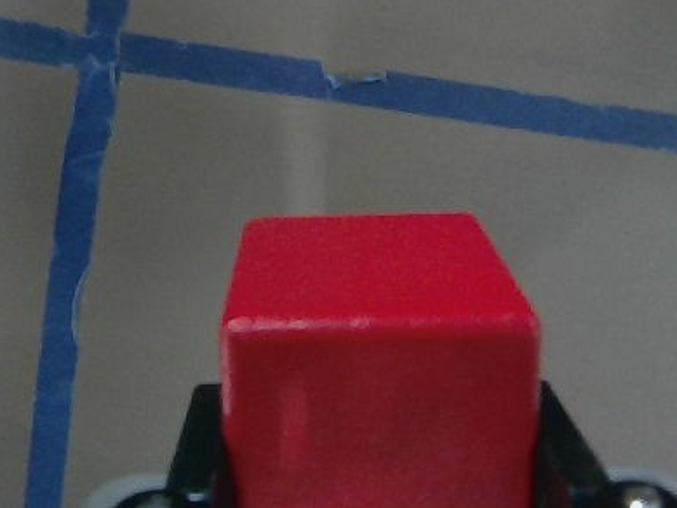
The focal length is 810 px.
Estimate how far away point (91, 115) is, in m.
0.201
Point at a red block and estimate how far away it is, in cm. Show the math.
Position in the image: (380, 333)
Opposite edges: (223, 382), (536, 382)
Span in pixels = 536 - 223 = 313 px
Actual span ≈ 5.1 cm
Distance from the camera = focal length * actual span / span in pixels = 810 * 5.1 / 313 = 13.2 cm
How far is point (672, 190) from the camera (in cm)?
21.3
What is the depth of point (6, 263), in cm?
20.7
